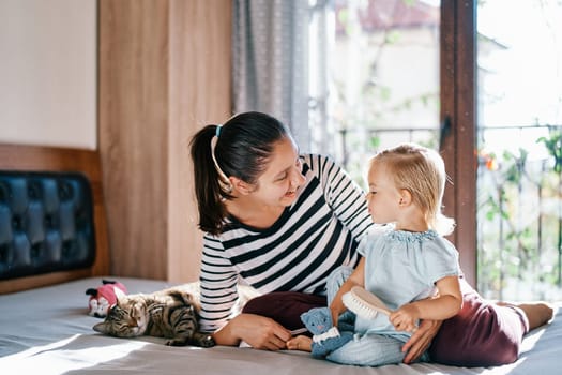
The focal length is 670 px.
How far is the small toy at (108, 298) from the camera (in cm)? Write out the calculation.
Endpoints: (119, 282), (88, 314)
Physical span ≈ 15.2 cm
Apparent span = √((119 - 88)² + (314 - 282)²) = 45 px
Distance from the camera = focal length · physical span / apparent span = 670 · 15.2 / 45 = 226.3 cm
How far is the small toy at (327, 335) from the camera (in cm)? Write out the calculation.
Endpoints: (301, 319), (354, 319)
Physical span ≈ 13.1 cm
Apparent span = 354 - 301 = 53 px
Distance from the camera = focal length · physical span / apparent span = 670 · 13.1 / 53 = 165.6 cm
